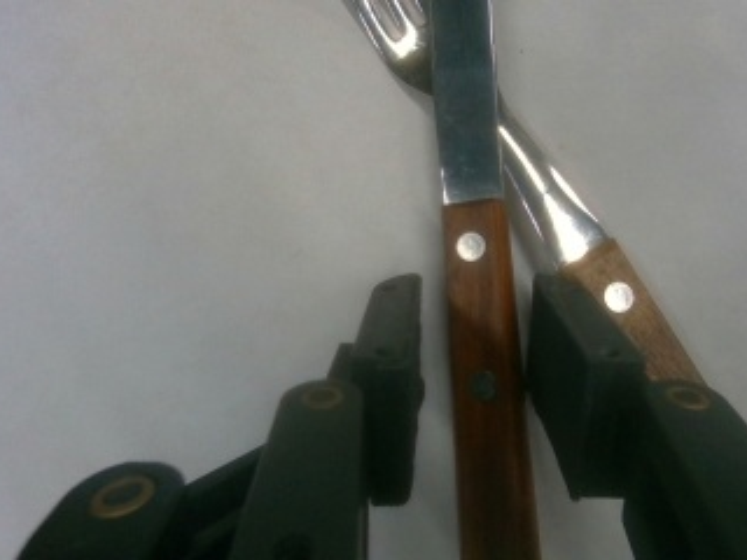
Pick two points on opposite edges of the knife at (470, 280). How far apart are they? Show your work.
True span ≈ 1.1 cm
Endpoints: (446, 282), (511, 278)
Span in pixels = √((511 − 446)² + (282 − 278)²) = 65 px
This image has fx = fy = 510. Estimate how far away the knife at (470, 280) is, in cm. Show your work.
Distance from the camera = focal length × true span ÷ span in pixels = 510 × 1.1 ÷ 65 = 8.6 cm
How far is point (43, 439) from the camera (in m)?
0.111
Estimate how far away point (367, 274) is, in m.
0.114
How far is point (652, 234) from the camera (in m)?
0.114
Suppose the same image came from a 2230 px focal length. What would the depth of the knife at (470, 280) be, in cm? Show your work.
Distance from the camera = focal length × true span ÷ span in pixels = 2230 × 1.1 ÷ 65 = 37.7 cm
